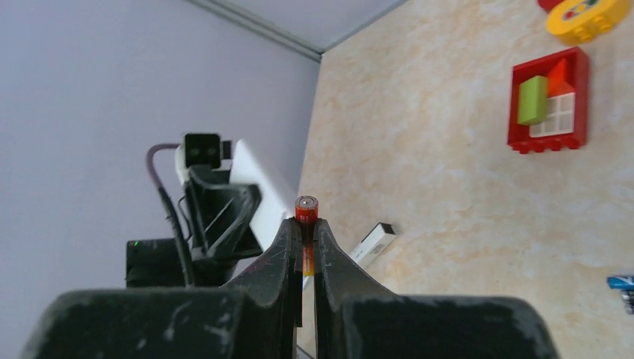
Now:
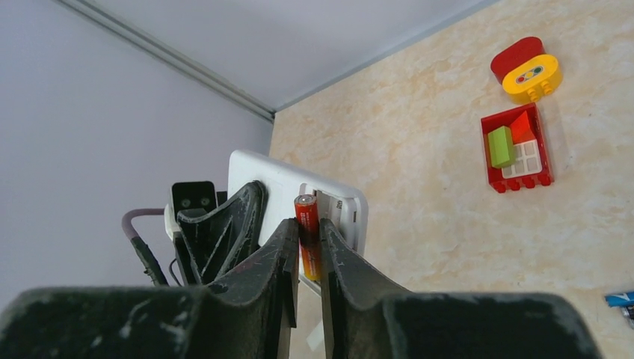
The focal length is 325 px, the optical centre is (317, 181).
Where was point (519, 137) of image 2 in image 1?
[556, 90]
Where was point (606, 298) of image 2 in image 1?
[609, 279]
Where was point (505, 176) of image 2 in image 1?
[532, 135]
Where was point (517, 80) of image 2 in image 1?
[564, 16]
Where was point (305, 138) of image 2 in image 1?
[346, 82]
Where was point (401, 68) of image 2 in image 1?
[445, 0]
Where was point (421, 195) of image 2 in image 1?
[445, 150]
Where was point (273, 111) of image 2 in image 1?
[321, 52]
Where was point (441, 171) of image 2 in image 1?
[468, 125]
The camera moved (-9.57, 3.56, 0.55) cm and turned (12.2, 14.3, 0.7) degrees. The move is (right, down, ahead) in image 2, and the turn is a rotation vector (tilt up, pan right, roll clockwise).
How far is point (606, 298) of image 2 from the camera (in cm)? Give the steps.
Match in image 1: (609, 279)
Lens distortion: small
Corrected for the turn = (609, 279) rotated by (-12.2, -14.3, -0.7) degrees = (505, 333)
Disparity in x = 505 − 606 = -101 px
Pixels from centre = 505 − 317 = 188 px
Depth = (focal length × move right − pixels from centre × move ahead) / disparity = (325 × (-9.57) − 188 × 0.55) / (-101) = (-3110.25 − 103.4) / (-101) = -3213.65 / (-101) = 31.8 cm
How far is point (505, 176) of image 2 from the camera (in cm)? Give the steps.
Match in image 1: (532, 135)
Lens distortion: small
Corrected for the turn = (532, 135) rotated by (-12.2, -14.3, -0.7) degrees = (429, 204)
Disparity in x = 429 − 505 = -76 px
Pixels from centre = 429 − 317 = 112 px
Depth = (focal length × move right − pixels from centre × move ahead) / disparity = (325 × (-9.57) − 112 × 0.55) / (-76) = (-3110.25 − 61.6) / (-76) = -3171.85 / (-76) = 41.7 cm
